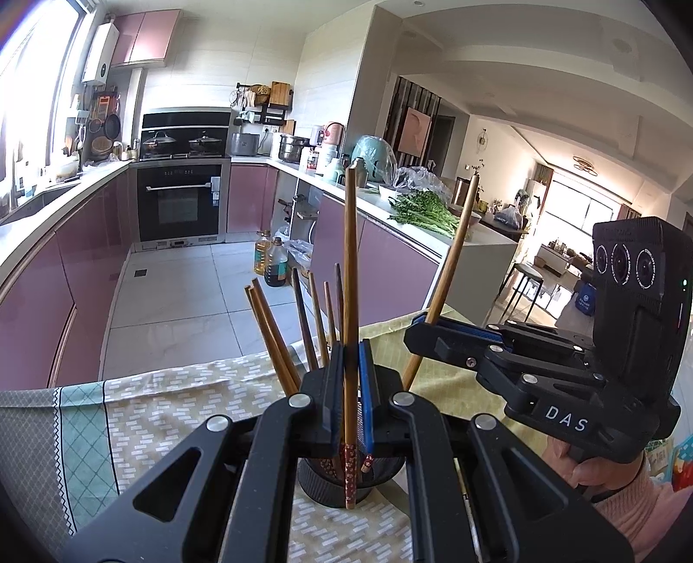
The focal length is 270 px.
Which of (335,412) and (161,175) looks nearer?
(335,412)

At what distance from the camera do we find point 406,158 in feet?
11.651

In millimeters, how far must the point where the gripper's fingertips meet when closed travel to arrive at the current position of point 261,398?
231

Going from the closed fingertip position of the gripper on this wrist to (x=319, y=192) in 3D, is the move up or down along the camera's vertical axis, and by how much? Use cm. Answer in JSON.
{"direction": "up", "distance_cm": 54.5}

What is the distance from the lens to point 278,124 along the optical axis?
241.3 cm

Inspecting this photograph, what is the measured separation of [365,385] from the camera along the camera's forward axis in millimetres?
89

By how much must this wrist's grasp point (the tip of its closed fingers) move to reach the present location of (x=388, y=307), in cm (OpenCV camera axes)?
(15.4, 7.1, 91.1)

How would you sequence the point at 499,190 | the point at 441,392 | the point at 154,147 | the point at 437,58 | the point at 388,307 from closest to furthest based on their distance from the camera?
the point at 441,392 < the point at 388,307 < the point at 154,147 < the point at 437,58 < the point at 499,190

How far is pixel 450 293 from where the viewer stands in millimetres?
890

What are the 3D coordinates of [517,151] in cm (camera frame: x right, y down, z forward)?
(391.6, -299.5, 477.8)

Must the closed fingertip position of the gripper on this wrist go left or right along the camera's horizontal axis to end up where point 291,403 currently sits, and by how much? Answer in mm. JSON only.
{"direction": "left", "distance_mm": 18}

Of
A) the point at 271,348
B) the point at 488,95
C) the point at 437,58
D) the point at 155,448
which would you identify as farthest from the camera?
the point at 488,95

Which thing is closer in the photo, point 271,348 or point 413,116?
point 271,348

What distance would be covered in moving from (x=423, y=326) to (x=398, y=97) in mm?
3880

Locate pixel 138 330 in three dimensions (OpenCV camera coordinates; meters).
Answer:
(-1.214, 0.290, 1.165)

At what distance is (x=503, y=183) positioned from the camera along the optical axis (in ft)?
16.411

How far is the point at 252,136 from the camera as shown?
6.675 feet

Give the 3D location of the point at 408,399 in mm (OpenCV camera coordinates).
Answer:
(19, 38, 79)

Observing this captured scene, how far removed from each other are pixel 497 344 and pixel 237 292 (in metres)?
1.804

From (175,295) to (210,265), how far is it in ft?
1.547

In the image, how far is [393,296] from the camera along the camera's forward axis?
1.005m

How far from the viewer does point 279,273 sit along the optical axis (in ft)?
6.085

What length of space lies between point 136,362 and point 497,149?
6.167 meters

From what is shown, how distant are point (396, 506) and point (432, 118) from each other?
448.3cm

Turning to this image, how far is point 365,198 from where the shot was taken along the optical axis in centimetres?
111.9

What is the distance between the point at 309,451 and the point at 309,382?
30mm

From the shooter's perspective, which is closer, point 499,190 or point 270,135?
point 270,135
